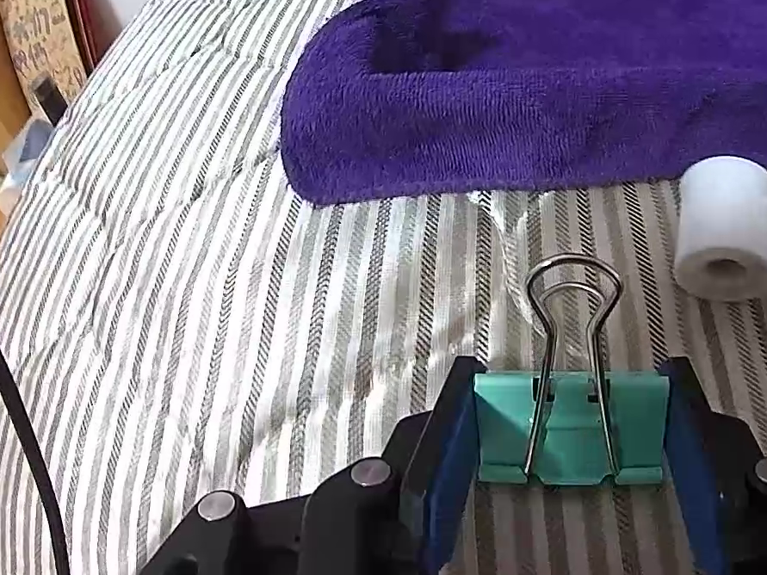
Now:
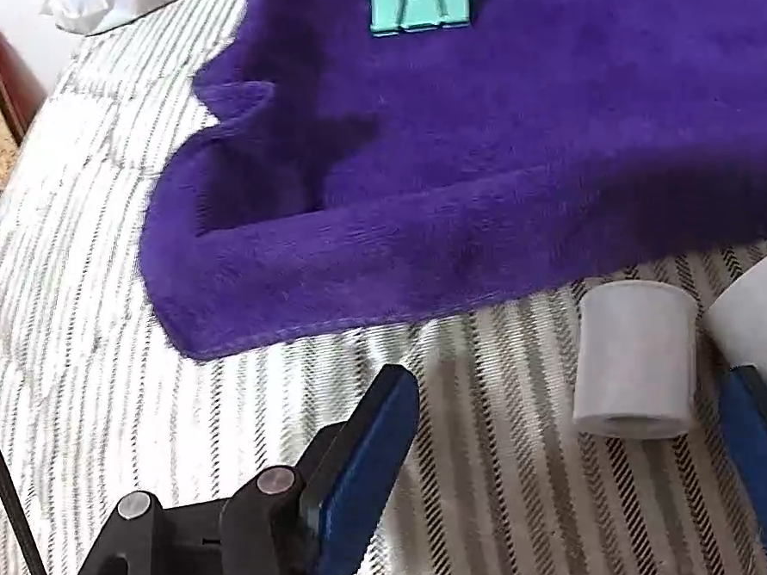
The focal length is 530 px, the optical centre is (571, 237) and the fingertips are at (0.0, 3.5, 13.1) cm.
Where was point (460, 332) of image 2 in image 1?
[574, 203]
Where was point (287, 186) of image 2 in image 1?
[430, 66]
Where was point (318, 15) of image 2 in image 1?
out of view
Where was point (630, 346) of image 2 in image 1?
[728, 201]
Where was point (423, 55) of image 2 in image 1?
out of view
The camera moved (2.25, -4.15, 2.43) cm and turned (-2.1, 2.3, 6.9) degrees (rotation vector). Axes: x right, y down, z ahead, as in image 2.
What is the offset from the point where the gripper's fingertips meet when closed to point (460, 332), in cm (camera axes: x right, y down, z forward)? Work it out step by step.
In image 1: (574, 203)
Lens distortion: small
With the camera's turn undone = (574, 203) rotated by (2.1, -2.3, -6.9) degrees = (547, 185)
Parallax in y = 185 - 332 = -147 px
Pixels from centre = 185 - 237 = -52 px
Depth = (focal length * move down - pixels from centre * move ahead) / parallax = (530 * (-4.15) - (-52) * 2.43) / (-147) = (-2199.5 - (-126.36)) / (-147) = -2073.14 / (-147) = 14.1 cm
Right of the camera = (x - centre x) * depth / focal length = (460 - 571) * 14.1 / 530 = -3.0 cm
Down from the camera = (y - centre y) * depth / focal length = (332 - 237) * 14.1 / 530 = 2.5 cm
From the fingertips = (right, down, depth) - fingertips = (-3.0, 2.5, 14.1) - (0.0, 3.5, 13.1) = (-3.0, -1.0, 1.0) cm
If I closed now, would that point be between the fingertips? maybe
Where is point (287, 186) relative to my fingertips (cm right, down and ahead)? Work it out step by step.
In image 1: (430, 66)
Lens distortion: large, but it mostly cancels out here
With the camera's turn undone = (430, 66) rotated by (2.1, -2.3, -6.9) degrees = (384, 62)
Parallax in y = 62 - 186 = -124 px
Pixels from centre = 62 - 237 = -175 px
Depth = (focal length * move down - pixels from centre * move ahead) / parallax = (530 * (-4.15) - (-175) * 2.43) / (-124) = (-2199.5 - (-425.25)) / (-124) = -1774.25 / (-124) = 14.3 cm
Right of the camera: about -8.5 cm
Down from the camera: about -1.5 cm
From the fingertips = (right, down, depth) - fingertips = (-8.5, -1.5, 14.3) - (0.0, 3.5, 13.1) = (-8.5, -5.0, 1.2) cm
If I closed now, would that point be between the fingertips? no
